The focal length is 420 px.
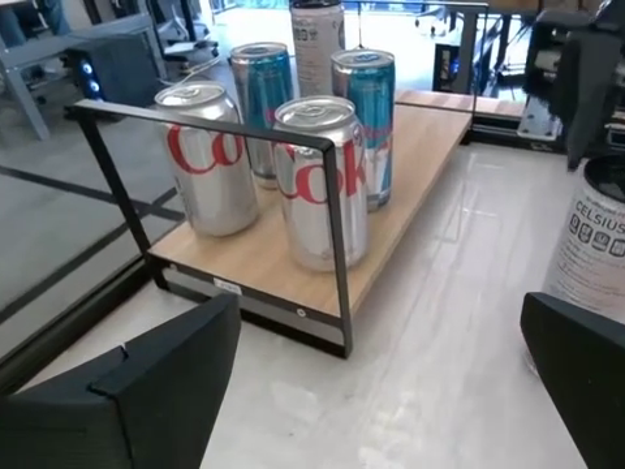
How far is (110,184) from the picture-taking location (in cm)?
34.3

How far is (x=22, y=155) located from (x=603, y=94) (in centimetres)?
315.5

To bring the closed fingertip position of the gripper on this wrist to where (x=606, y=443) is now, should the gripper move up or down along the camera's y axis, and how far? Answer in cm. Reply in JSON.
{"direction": "down", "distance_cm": 1.9}

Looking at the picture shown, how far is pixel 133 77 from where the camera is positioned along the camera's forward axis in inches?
117.45

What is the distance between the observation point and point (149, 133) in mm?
2729

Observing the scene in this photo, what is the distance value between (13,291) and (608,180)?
6.641ft

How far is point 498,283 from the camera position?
37.3 cm

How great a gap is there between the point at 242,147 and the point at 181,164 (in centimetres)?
5.2

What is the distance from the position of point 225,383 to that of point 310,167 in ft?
0.634

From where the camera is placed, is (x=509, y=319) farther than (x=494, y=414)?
Yes

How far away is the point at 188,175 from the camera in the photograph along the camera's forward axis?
344 millimetres

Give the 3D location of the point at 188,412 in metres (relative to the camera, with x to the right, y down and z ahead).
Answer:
(-0.023, 0.034, 0.081)

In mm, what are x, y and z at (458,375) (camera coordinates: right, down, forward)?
(109, 105, 306)

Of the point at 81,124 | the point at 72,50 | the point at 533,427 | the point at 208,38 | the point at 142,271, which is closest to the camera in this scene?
the point at 533,427

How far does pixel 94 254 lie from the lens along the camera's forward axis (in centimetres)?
185.7

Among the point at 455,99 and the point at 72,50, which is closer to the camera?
the point at 455,99

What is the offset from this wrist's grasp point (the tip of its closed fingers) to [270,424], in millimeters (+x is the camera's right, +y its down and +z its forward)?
(-47, 112, 186)

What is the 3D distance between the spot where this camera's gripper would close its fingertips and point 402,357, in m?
0.235

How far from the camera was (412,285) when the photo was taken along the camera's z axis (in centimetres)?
38.2

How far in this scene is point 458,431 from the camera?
0.903ft

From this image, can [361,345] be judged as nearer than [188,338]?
No

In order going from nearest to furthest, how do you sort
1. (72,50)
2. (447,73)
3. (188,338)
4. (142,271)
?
(188,338)
(142,271)
(447,73)
(72,50)

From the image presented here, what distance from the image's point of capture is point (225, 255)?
367 mm

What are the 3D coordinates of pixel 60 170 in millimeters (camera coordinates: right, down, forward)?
(-1419, -364, 2479)

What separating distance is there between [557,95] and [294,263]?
0.738ft

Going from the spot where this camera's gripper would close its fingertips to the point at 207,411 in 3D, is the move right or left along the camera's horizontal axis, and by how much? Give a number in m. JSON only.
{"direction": "left", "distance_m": 0.040}

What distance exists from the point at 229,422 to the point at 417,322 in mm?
165
